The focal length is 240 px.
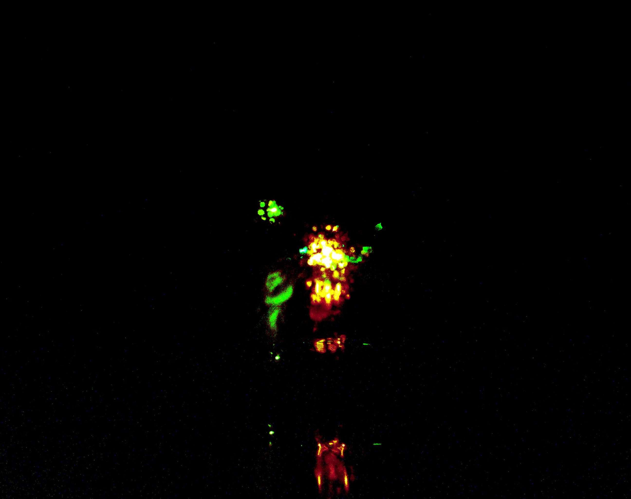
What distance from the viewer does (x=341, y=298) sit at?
701 cm

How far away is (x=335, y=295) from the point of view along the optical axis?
7795 millimetres

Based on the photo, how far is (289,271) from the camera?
16391mm

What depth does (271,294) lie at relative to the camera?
7.82 metres

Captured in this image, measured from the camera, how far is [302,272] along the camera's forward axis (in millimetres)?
15272

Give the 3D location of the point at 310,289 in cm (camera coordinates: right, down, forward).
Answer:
(-35, 152, 886)

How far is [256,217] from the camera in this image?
2446 cm

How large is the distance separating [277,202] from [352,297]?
789 inches

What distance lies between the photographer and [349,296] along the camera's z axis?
754cm

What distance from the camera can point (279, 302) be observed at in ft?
22.0

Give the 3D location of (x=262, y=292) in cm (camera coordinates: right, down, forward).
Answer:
(-207, 158, 846)

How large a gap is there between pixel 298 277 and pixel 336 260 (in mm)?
3692

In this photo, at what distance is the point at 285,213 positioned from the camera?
29405 millimetres

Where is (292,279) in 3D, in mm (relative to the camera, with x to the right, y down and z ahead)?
(-1389, 1536, 11820)
